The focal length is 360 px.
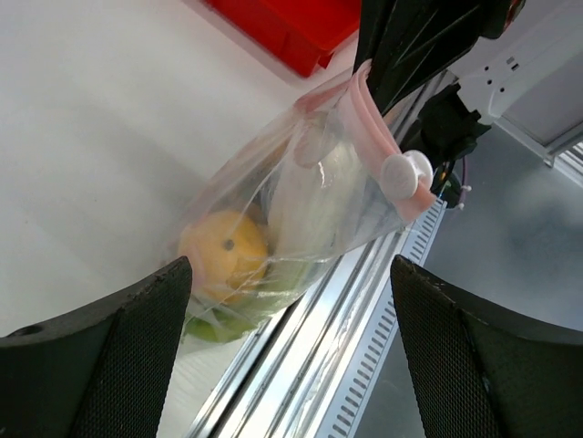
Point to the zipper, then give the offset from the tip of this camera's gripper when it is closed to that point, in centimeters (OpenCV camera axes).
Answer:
(378,123), offset (3.3, -5.4, -1.9)

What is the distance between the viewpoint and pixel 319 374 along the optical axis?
1.332ft

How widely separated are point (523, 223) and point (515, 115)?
268 millimetres

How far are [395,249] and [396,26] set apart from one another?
0.391m

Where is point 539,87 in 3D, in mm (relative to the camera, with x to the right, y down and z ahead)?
(486, -266, 698)

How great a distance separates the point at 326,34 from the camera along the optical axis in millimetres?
685

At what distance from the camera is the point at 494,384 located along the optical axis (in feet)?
0.242

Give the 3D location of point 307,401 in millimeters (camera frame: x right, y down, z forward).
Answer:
(14, 198, 389)

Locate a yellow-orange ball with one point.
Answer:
(223, 255)

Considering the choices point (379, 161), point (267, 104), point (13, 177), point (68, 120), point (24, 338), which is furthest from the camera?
point (267, 104)

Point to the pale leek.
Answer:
[319,196]

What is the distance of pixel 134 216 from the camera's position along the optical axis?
417 mm

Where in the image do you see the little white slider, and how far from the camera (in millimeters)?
(407, 173), 119 millimeters

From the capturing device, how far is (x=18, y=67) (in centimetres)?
44.9

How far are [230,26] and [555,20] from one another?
470 millimetres

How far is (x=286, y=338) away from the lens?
41.2cm

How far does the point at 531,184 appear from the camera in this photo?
0.692m

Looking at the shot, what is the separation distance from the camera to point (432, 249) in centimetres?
53.8

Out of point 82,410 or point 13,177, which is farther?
point 13,177

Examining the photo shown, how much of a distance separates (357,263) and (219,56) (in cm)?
39.3

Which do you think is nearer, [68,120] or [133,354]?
[133,354]
